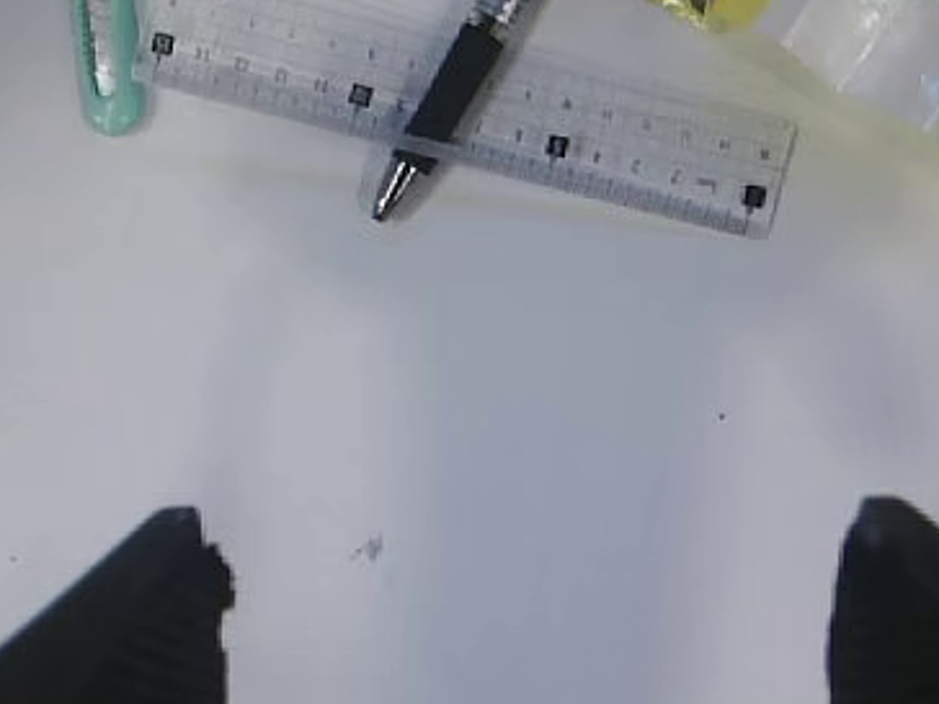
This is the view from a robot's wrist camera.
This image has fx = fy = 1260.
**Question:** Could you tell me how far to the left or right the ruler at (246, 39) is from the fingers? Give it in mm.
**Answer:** 62 millimetres left

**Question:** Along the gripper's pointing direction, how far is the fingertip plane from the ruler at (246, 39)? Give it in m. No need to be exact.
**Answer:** Approx. 0.21 metres

